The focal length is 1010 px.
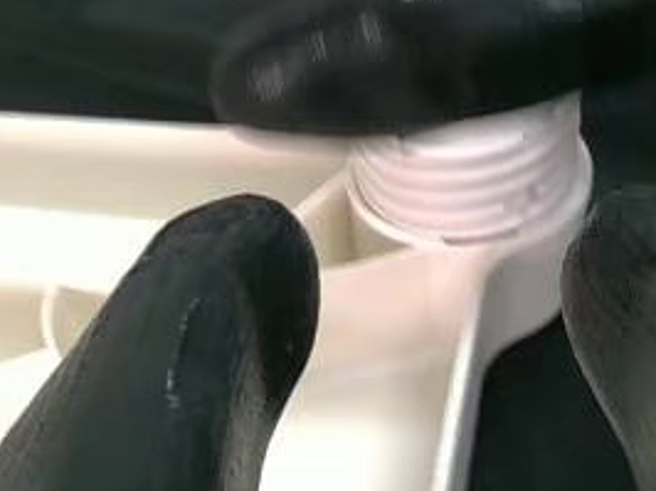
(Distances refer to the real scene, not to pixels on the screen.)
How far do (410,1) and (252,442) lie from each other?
0.086 m

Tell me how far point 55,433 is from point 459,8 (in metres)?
0.097

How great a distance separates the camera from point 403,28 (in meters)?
0.144

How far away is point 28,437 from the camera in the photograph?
0.219 ft

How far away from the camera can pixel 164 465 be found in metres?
0.062

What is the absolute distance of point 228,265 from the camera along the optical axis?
3.21 inches

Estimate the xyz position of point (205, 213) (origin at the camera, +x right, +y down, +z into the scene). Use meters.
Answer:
(-0.011, -0.003, 0.092)

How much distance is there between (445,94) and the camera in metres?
0.149

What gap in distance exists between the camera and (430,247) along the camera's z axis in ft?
0.676

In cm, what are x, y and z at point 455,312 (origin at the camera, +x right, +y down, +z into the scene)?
(2.7, 1.4, 21.5)

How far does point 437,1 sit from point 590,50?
0.024 metres

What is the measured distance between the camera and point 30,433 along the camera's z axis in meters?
0.067

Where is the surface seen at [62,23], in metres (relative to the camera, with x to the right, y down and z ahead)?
(-0.099, -0.084, 0.379)

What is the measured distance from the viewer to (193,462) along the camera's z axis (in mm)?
63

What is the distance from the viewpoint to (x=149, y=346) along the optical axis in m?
0.070
